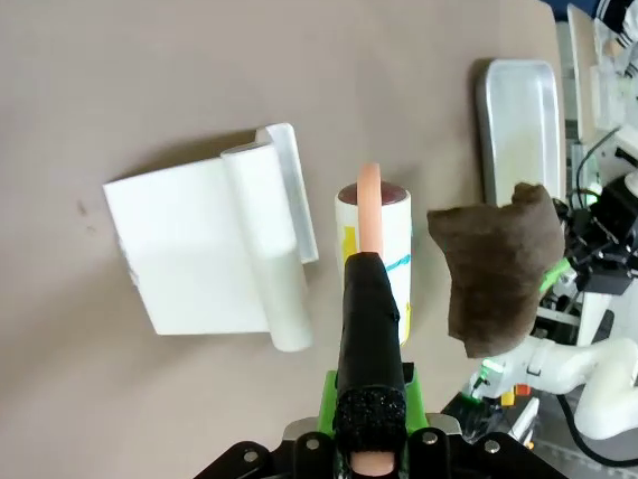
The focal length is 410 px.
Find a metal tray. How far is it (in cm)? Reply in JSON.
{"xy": [517, 94], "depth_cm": 55.3}
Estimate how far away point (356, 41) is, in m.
0.318
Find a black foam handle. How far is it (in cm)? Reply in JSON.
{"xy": [371, 355], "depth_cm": 12.1}
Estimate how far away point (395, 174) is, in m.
0.385
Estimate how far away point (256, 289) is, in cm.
21.6
